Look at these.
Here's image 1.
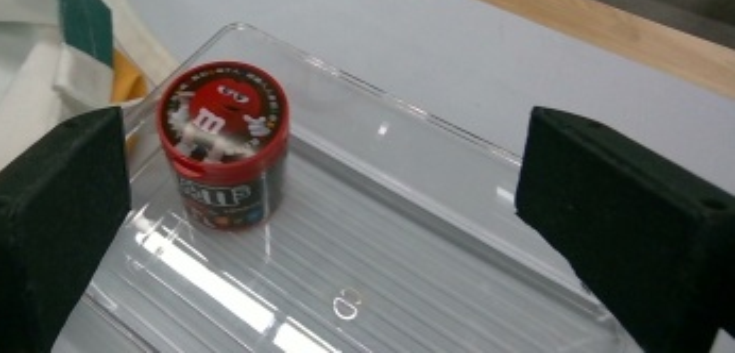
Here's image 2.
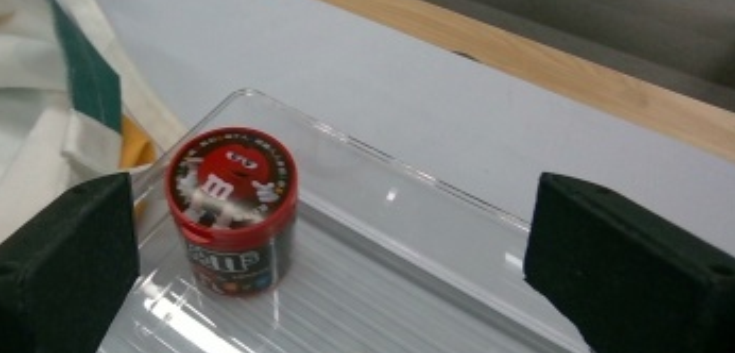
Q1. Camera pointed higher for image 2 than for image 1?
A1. yes

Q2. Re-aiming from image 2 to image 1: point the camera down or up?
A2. down

